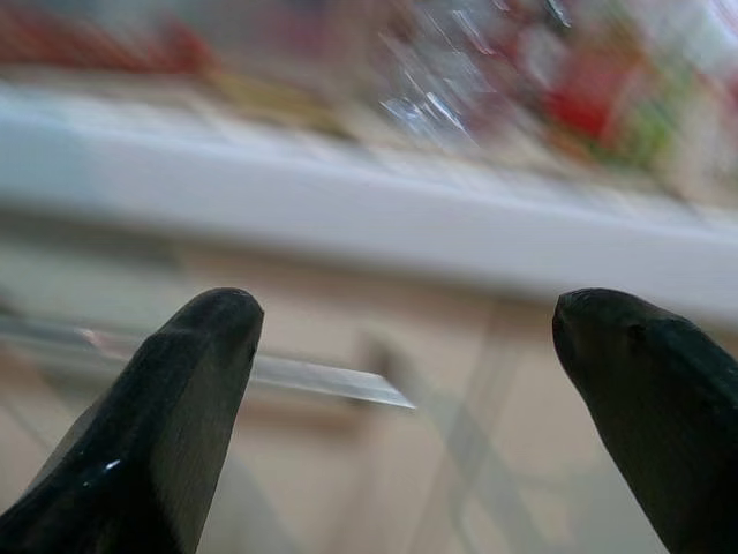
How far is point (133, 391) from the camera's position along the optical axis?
0.062 m

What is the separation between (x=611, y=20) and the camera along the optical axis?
0.635 ft

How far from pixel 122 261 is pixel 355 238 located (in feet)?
0.343

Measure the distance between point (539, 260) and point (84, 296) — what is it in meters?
0.201

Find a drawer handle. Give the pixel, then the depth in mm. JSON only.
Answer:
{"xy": [324, 379], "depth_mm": 224}

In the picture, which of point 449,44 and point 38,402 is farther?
point 38,402

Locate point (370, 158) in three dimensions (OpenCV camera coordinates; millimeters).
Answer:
(2, -46, 193)

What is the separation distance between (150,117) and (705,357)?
7.34 inches

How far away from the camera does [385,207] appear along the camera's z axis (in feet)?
0.587

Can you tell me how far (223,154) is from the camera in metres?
0.180

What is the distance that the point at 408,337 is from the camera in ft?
0.687

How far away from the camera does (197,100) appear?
0.187 meters

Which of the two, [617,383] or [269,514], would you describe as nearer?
[617,383]

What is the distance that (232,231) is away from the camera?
187 mm

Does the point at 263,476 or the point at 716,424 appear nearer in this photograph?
the point at 716,424

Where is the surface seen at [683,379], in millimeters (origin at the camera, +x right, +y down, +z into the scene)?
(45, 15, 65)

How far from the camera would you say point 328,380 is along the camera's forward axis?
224mm

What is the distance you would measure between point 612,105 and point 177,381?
21.6 centimetres
